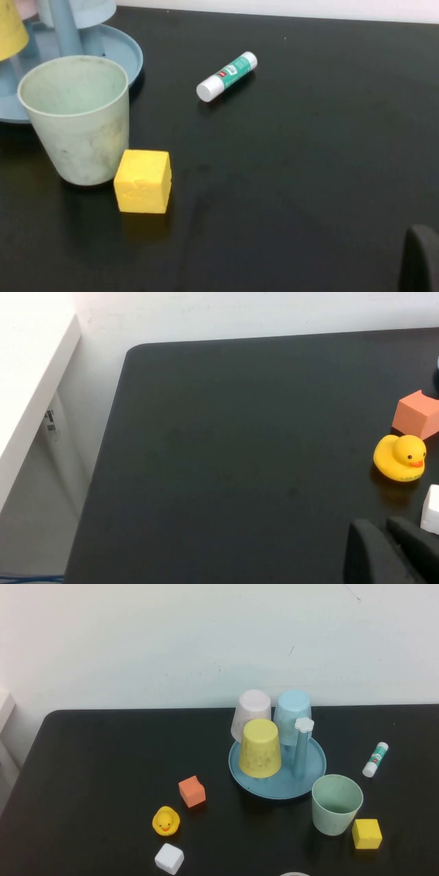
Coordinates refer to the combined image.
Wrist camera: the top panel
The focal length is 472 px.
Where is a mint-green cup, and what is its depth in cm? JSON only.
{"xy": [77, 117], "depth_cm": 33.9}
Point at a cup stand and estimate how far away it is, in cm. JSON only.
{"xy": [117, 52], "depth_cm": 53.9}
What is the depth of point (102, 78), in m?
0.39
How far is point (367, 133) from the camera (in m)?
0.46
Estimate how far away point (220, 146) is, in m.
0.44
